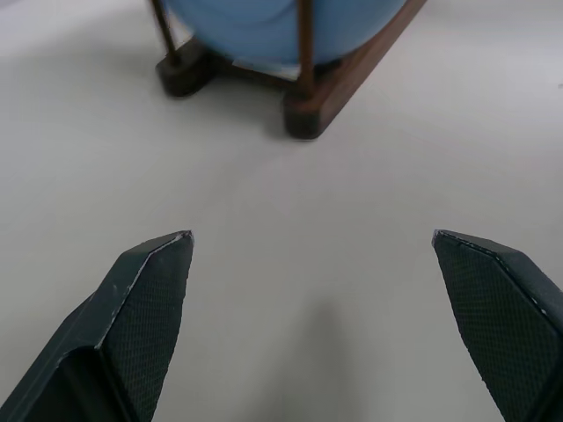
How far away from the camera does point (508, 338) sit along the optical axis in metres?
0.07

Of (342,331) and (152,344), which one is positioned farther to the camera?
(342,331)

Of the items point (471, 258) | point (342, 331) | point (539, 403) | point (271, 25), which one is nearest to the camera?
point (539, 403)

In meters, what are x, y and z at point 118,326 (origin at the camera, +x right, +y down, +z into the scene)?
(-0.029, 0.020, 0.060)

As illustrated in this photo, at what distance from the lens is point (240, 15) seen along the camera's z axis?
0.546ft

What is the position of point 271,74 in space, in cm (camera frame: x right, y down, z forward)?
(-0.7, -8.6, 21.4)

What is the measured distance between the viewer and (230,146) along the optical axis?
18.7 cm

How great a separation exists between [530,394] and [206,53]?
23.2cm

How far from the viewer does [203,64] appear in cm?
22.3

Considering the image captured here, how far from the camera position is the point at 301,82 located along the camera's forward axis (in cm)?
17.8

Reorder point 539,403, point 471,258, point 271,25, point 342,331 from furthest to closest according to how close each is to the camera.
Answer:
point 271,25
point 342,331
point 471,258
point 539,403

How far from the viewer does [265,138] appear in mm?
190

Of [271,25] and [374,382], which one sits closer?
[374,382]

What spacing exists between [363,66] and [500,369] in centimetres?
18.5

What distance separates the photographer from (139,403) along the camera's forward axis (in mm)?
64

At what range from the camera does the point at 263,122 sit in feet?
0.65

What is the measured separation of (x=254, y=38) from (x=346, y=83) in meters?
0.06

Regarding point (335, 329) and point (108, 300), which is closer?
point (108, 300)

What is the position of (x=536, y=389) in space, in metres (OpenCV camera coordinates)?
(0.045, 0.032, 0.061)

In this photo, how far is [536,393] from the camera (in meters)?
0.06

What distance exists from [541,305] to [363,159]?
4.87 inches

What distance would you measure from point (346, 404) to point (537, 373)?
59 mm

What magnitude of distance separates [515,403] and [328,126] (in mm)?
154
